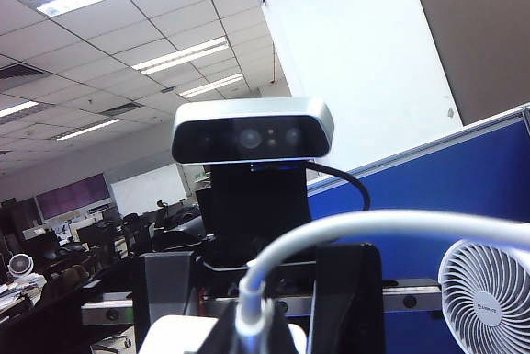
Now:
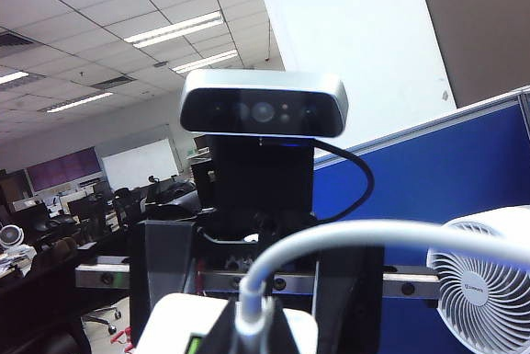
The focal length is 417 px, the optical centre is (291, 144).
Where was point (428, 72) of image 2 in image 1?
[432, 90]
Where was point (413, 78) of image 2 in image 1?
[418, 97]
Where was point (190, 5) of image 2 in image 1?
[196, 32]
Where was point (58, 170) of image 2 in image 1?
[67, 197]
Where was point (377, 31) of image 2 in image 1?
[379, 52]
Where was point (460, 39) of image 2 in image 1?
[463, 57]
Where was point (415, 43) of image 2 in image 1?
[418, 62]
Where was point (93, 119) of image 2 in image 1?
[101, 145]
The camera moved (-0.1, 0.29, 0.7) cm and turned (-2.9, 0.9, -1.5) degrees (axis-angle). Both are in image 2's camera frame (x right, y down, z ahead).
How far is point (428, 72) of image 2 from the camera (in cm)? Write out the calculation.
Match in image 1: (432, 90)
Lens distortion: small
Without the rotation = (432, 90) rotated by (2.9, -0.9, 1.5) degrees = (427, 72)
Parallax in x = 427 - 428 = -1 px, too small to triangulate
Estimated depth: about 190.2 cm
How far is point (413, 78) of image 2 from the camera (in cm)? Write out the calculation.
Match in image 1: (418, 97)
Lens distortion: small
Without the rotation = (418, 97) rotated by (2.9, -0.9, 1.5) degrees = (413, 79)
Parallax in y = 79 - 78 = 1 px, too small to triangulate
Estimated depth: about 190.1 cm
